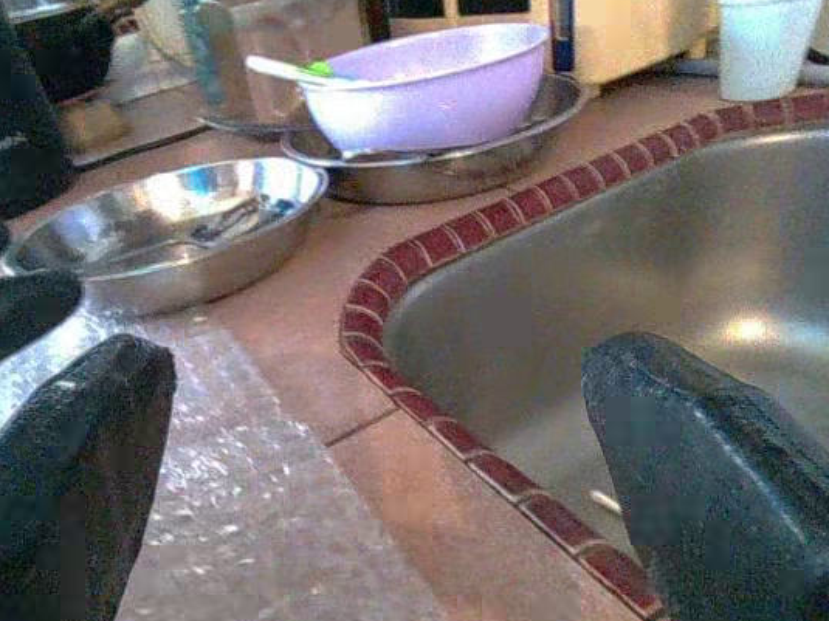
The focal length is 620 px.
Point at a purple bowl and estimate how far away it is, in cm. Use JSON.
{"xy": [451, 89], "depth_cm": 30.2}
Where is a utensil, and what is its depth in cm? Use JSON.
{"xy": [144, 214], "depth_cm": 36.8}
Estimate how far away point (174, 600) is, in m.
0.145
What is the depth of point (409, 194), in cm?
32.4
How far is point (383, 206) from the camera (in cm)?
33.8
